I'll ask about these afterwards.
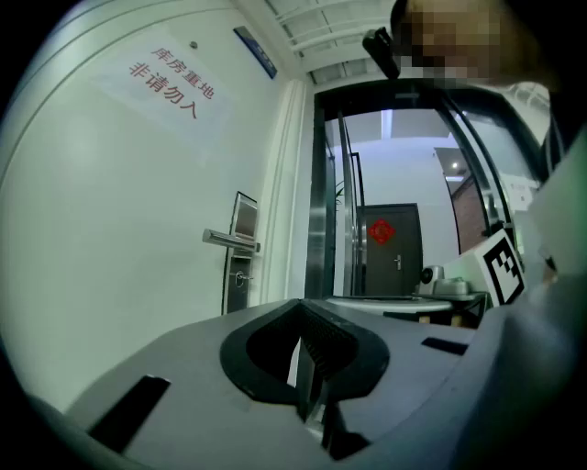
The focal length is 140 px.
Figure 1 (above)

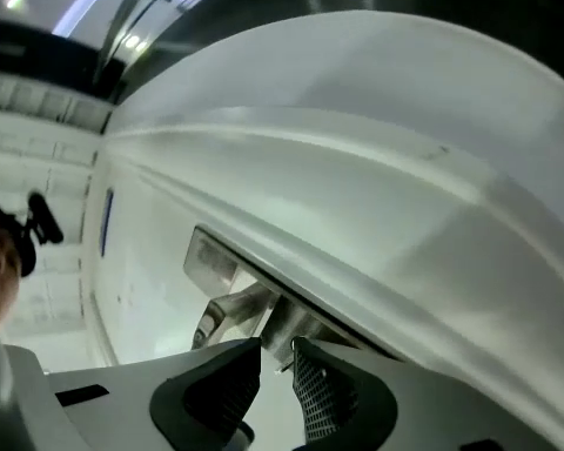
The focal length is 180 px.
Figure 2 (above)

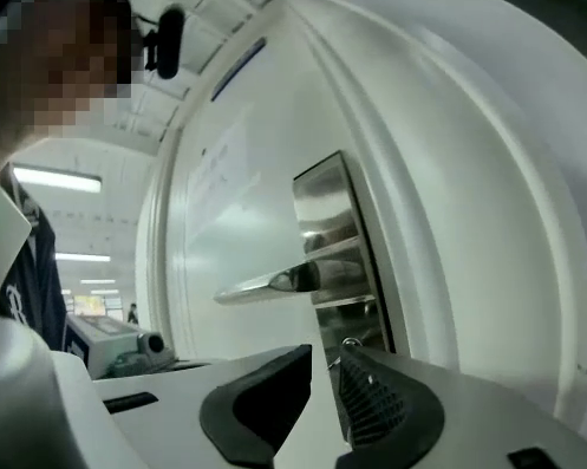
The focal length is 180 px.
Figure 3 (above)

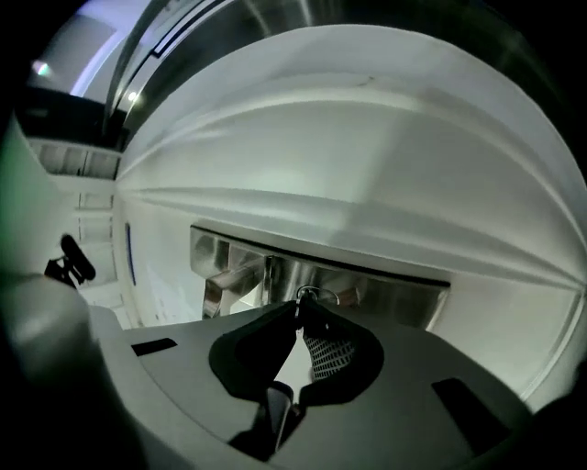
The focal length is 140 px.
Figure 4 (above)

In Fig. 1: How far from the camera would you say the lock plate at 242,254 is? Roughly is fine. 306 mm
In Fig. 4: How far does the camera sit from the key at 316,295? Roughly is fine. 117 mm
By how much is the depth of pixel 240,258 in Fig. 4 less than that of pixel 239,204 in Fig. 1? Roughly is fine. 167 mm
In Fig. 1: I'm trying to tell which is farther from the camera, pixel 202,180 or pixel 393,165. Pixel 393,165
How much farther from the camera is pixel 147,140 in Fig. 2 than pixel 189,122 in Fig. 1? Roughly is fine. 73 mm
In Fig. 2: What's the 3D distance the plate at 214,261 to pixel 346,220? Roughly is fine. 158 mm
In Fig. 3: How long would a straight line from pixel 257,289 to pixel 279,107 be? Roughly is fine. 295 mm
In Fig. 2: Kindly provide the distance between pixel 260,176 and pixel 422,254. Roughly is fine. 117 mm
